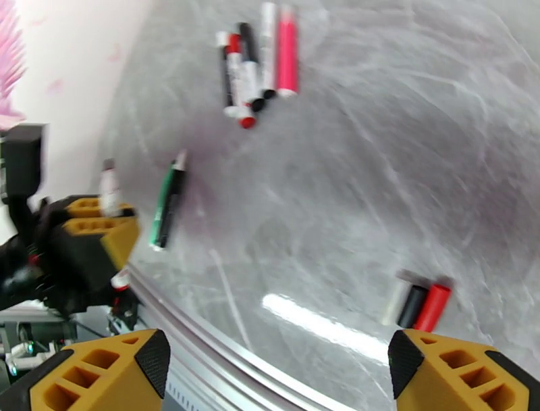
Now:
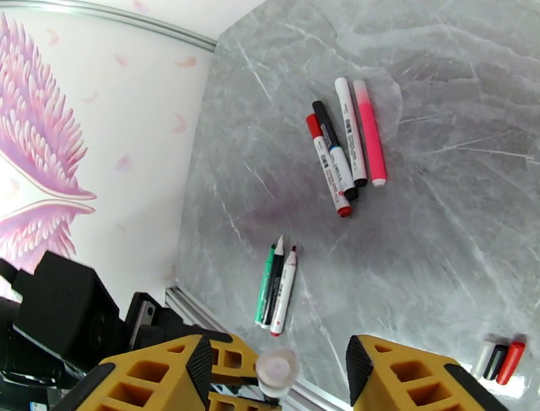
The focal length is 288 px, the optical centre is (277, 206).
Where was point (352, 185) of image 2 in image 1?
[257, 96]
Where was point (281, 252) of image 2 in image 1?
[182, 167]
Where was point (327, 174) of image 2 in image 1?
[235, 85]
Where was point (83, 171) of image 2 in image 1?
[18, 91]
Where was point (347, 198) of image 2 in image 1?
[252, 109]
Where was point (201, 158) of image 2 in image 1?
[127, 83]
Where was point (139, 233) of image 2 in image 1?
[58, 158]
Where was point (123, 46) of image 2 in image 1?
out of view
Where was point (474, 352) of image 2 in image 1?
[384, 291]
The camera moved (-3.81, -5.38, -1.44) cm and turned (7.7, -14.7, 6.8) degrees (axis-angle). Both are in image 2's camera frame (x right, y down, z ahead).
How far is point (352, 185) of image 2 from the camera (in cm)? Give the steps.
Match in image 1: (257, 96)
Lens distortion: too large to triangulate
Depth ≈ 30.3 cm
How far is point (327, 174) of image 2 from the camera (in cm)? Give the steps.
Match in image 1: (235, 85)
Lens distortion: too large to triangulate
Depth ≈ 33.0 cm
